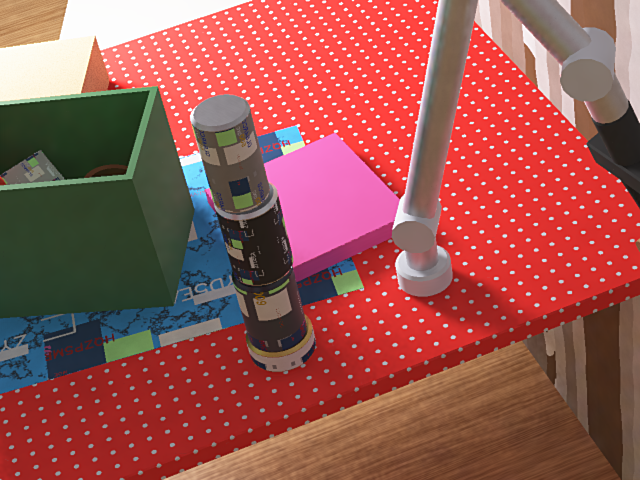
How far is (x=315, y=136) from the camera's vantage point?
1978 millimetres

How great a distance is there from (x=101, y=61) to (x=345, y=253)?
651 millimetres

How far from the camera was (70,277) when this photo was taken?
1718 mm

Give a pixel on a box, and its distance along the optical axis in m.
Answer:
(329,204), 1.805 m

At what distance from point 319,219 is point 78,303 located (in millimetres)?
346

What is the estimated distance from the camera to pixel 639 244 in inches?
61.51

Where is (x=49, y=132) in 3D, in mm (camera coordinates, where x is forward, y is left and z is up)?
(1801, 375, 149)

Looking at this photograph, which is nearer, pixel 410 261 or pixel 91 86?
pixel 410 261

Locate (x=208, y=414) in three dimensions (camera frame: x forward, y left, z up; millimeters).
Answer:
(1584, 136, -213)

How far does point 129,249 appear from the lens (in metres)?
1.677

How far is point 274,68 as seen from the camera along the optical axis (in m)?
2.139

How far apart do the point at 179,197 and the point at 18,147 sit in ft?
0.781

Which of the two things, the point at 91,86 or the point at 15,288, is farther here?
the point at 91,86

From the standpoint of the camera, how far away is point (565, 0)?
1766mm

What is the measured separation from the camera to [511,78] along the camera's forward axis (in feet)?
6.590

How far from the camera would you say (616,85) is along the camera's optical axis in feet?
4.541

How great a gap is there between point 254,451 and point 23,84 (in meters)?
0.820

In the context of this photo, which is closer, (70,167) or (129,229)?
(129,229)
